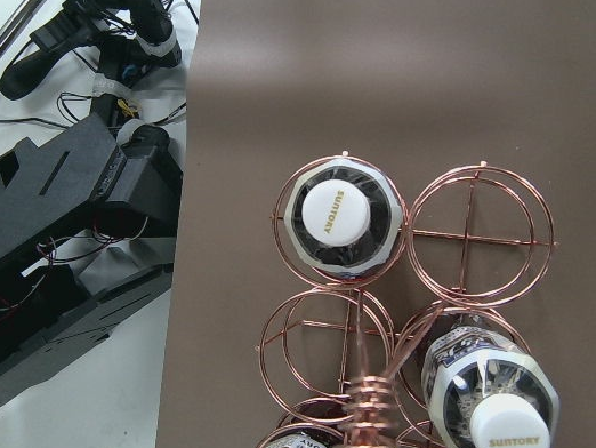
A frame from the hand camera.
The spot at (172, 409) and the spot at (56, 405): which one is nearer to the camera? the spot at (172, 409)
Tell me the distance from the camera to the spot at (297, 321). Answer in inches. 18.1 in
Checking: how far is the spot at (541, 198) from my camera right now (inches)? 16.0 in
